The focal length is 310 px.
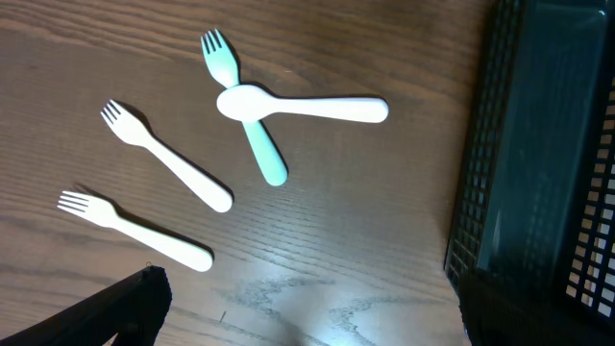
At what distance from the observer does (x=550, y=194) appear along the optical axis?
0.282 metres

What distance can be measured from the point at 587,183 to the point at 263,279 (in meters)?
0.307

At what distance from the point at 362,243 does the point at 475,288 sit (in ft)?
0.723

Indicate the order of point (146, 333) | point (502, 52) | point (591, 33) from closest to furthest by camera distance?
point (146, 333) → point (502, 52) → point (591, 33)

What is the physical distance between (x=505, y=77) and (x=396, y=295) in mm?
216

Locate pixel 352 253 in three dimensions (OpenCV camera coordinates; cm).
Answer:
(4.0, 7.8, 30.5)

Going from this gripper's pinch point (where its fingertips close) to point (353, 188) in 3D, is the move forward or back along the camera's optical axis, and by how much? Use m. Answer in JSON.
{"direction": "forward", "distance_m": 0.205}

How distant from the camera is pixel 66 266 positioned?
32.4 centimetres

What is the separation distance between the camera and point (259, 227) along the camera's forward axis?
30.8 cm

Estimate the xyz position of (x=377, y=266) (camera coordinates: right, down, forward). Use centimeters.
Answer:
(6.5, 9.1, 30.5)

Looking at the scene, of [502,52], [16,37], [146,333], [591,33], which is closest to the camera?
[146,333]

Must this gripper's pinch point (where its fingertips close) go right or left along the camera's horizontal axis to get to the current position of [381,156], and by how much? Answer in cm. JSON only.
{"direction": "right", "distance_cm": 6.7}

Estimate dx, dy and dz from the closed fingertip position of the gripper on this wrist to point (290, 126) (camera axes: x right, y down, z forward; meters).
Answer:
(-0.018, -0.079, 0.203)

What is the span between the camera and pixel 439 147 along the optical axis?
0.292 metres

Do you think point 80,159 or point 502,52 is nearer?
point 502,52

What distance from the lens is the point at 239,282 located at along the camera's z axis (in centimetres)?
31.4

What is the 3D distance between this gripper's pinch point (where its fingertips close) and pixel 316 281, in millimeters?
227

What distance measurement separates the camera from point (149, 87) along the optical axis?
0.302 m

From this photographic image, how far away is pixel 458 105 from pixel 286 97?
16.0cm

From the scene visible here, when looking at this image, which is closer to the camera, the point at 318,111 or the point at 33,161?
the point at 318,111

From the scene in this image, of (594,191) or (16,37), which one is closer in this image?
(594,191)

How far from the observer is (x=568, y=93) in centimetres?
27.5

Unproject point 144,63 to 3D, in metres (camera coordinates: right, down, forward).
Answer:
(-0.161, -0.107, 0.301)

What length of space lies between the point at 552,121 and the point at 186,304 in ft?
1.285

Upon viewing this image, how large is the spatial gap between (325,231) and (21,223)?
0.316m

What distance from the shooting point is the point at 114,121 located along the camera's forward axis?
30.4cm

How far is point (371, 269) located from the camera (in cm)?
30.6
